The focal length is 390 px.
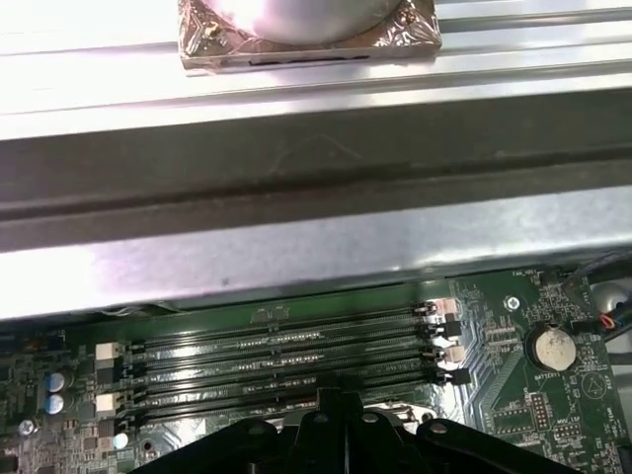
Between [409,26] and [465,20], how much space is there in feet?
0.14

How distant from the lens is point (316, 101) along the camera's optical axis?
240mm

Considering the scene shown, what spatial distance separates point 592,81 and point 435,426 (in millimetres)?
254

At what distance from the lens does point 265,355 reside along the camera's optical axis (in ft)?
0.60

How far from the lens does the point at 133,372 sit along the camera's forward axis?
0.567 ft

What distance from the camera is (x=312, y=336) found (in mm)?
186

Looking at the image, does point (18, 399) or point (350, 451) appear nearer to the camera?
point (350, 451)

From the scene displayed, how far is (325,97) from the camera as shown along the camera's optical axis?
0.791ft

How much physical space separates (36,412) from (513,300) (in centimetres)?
23.2

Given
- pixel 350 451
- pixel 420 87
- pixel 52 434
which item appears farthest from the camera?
pixel 420 87

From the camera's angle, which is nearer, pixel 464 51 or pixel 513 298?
pixel 513 298

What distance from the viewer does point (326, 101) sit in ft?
0.79

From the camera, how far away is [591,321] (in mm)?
193

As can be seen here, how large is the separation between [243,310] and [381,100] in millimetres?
153

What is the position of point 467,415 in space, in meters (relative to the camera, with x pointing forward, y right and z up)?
(0.184, 0.072, -0.082)

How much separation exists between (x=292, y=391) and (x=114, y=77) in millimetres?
207

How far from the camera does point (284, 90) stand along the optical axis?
0.24 meters

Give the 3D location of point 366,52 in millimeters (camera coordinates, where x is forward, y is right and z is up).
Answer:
(243, 32, 118)

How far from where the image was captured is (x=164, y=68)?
23.6 cm

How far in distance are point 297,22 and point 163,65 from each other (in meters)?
0.09

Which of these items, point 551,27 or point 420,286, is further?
point 551,27

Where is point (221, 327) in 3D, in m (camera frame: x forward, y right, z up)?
(0.185, -0.045, -0.041)

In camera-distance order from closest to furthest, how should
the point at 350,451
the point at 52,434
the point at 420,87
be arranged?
1. the point at 350,451
2. the point at 52,434
3. the point at 420,87
